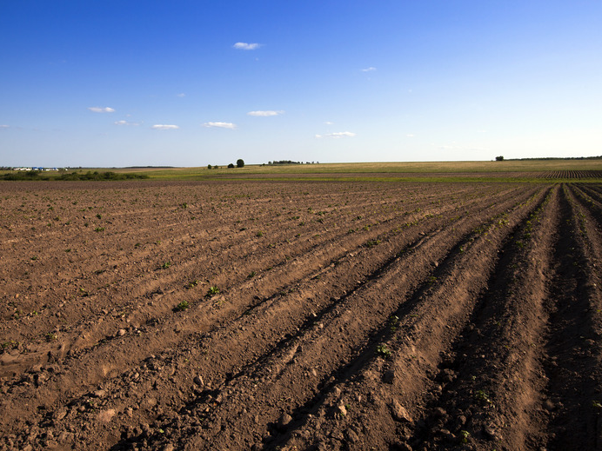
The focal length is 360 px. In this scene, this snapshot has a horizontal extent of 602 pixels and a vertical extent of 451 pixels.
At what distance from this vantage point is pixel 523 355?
5825 millimetres

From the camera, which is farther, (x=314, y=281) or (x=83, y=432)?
(x=314, y=281)

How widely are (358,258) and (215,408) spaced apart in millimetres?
7546

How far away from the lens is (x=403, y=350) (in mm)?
5926

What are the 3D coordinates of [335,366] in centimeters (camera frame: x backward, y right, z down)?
(-574, 54, 222)

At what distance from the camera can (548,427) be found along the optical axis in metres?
4.35

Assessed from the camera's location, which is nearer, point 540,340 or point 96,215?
point 540,340

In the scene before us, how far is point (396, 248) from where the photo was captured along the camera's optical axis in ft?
42.9

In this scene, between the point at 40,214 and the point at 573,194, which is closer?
the point at 40,214

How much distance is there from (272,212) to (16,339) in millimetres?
15751

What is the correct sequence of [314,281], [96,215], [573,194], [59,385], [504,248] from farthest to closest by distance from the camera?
[573,194] → [96,215] → [504,248] → [314,281] → [59,385]

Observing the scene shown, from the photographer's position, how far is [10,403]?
472 cm

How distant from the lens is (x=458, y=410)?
4669 millimetres

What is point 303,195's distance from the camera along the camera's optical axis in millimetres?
34470

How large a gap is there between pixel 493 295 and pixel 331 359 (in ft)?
16.3

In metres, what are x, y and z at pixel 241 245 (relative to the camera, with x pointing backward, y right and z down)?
(-12.93, -2.11, 0.71)

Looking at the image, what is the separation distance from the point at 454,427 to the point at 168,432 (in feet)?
11.2

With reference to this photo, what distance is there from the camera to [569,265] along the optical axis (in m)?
10.7

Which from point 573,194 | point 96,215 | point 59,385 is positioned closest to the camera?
point 59,385

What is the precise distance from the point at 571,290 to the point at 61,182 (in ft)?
222

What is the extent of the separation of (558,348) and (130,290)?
28.7ft

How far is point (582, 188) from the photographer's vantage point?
1643 inches

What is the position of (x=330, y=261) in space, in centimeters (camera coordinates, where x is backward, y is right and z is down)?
(-1152, 92, 113)
